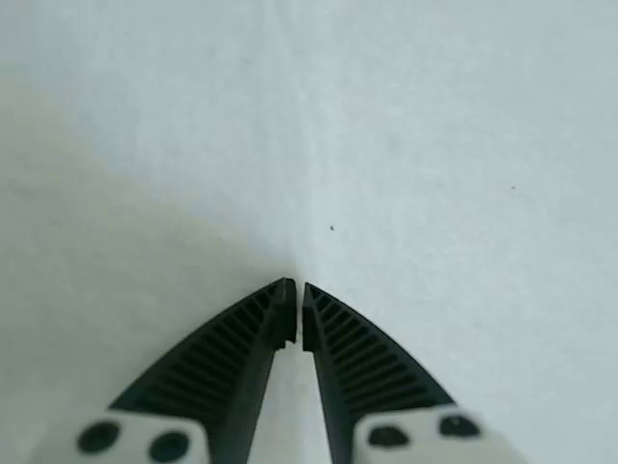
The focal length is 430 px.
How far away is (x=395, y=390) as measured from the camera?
87 mm

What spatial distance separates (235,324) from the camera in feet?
0.346

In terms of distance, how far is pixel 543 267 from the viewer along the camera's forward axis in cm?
13.8

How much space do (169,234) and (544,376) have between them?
0.127 metres

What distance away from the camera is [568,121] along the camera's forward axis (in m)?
0.132

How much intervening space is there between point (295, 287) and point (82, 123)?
7.2 centimetres

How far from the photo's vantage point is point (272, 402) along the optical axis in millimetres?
132

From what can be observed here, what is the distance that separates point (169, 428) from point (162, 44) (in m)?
0.093

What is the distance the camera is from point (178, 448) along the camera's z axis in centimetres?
7.2

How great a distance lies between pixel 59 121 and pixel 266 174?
0.055 metres

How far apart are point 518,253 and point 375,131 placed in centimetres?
5.9

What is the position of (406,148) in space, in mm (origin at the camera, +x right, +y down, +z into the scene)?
(25, -24, 126)

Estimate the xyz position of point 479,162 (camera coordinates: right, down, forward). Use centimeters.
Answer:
(4.8, -2.1, 13.0)

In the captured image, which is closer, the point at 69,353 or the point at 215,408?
the point at 215,408

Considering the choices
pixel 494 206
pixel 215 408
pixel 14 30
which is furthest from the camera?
pixel 494 206

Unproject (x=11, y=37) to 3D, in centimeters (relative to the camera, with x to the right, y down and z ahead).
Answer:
(-7.7, -4.8, 10.7)

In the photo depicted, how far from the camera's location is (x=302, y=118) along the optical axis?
4.74 inches

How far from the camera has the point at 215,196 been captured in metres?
0.122

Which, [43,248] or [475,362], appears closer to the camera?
[43,248]

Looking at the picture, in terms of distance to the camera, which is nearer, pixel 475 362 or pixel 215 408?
pixel 215 408

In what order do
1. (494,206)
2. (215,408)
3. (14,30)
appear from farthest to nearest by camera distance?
1. (494,206)
2. (14,30)
3. (215,408)

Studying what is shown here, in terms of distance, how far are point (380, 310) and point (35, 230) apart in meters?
0.099

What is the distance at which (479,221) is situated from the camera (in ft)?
0.434
